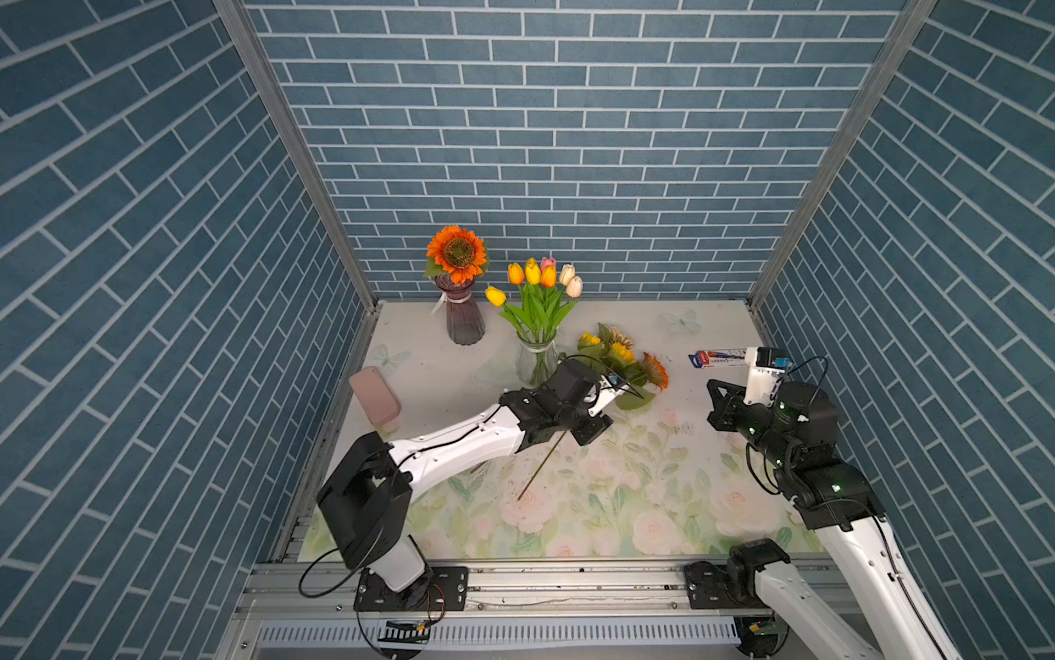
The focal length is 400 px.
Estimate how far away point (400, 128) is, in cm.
88.1
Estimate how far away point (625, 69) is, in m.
0.789
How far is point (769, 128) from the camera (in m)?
0.877
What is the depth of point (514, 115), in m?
0.855
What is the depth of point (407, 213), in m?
1.038
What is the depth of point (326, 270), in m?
1.041
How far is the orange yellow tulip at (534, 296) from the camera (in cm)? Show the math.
Opposite edges: (531, 257), (538, 335)
True size ≈ 18.2 cm
Apparent size = √((538 - 531)² + (335 - 257)²) = 78 px
Depth = focal length · true size / apparent size = 400 · 18.2 / 78 = 93.3 cm
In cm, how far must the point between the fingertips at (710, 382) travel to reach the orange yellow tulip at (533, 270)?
41.5
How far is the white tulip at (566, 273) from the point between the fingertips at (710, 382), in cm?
36.0
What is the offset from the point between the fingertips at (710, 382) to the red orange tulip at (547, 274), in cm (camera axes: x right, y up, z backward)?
-29.3, 21.1, -11.8
